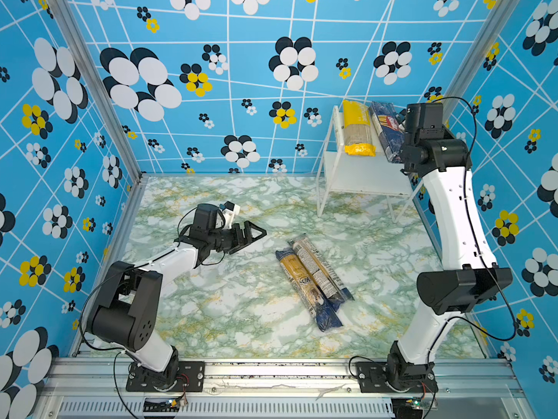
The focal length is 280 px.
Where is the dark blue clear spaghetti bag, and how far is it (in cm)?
(326, 316), 81.7 cm
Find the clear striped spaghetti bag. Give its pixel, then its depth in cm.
(334, 288), 87.4 cm
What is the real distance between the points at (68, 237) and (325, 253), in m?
0.815
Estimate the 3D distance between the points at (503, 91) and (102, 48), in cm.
116.9
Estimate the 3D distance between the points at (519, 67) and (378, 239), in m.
0.615
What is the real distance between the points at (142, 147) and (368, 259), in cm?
96.6
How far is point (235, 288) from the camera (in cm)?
91.2
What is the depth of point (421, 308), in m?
0.576
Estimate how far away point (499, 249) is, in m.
0.801
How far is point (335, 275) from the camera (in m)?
0.906
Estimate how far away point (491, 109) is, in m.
0.822
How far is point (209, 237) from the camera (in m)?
0.764
